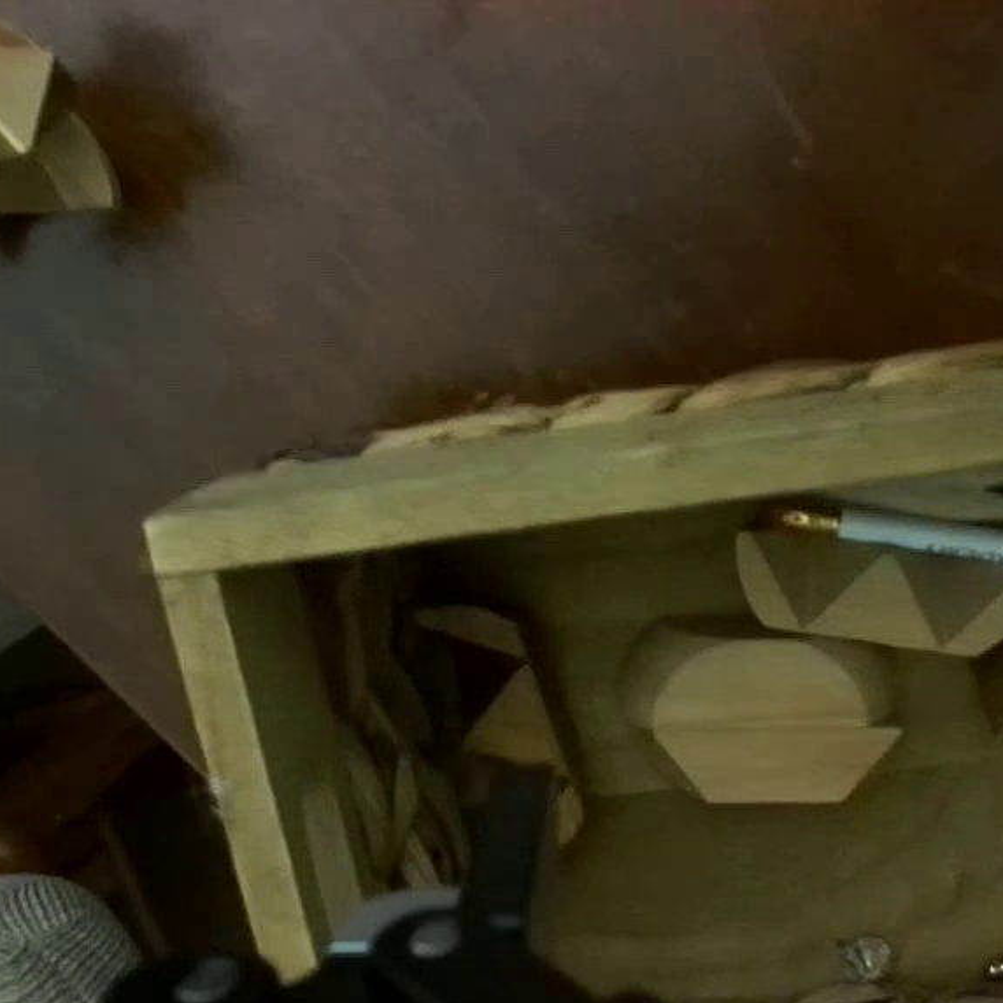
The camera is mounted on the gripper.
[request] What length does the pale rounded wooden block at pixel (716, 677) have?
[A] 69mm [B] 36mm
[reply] [A] 69mm
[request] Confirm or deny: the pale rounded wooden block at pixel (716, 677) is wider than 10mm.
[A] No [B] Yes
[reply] [B] Yes
